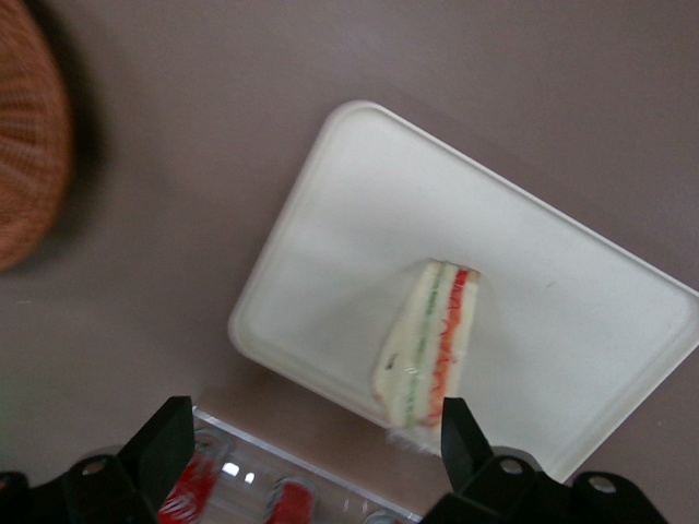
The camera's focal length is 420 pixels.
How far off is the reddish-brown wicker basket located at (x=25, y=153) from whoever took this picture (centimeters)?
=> Depth: 36.8 centimeters.
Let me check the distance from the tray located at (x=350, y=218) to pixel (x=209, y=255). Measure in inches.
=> Estimated: 5.5 inches.
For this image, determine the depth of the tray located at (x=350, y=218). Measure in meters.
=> Maybe 0.373 meters.
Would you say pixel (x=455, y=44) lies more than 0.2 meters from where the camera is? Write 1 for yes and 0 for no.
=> 1
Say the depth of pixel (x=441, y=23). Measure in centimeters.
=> Roughly 32.1 centimeters.
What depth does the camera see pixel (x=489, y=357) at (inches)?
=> Pixel (x=489, y=357) sits about 15.9 inches away.
